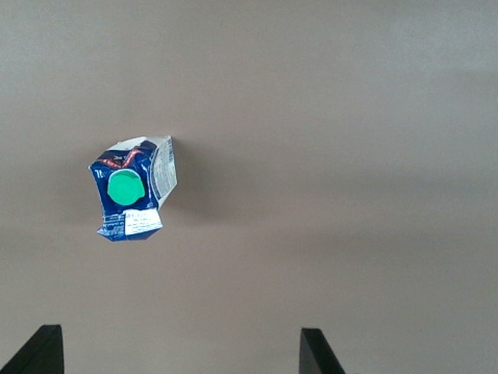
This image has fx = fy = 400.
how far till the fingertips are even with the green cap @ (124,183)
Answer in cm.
Along the tool axis, the green cap @ (124,183) sits beyond the tool tip by 21.8 centimetres.
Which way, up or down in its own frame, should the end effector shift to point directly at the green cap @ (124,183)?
In the gripper frame, pointing straight at the green cap @ (124,183) requires the gripper to move up.
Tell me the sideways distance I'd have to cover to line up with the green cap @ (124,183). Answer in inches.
Centering the tool tip on the green cap @ (124,183) calls for a sideways translation of 2.7 inches to the left.
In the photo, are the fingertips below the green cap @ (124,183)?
Yes.
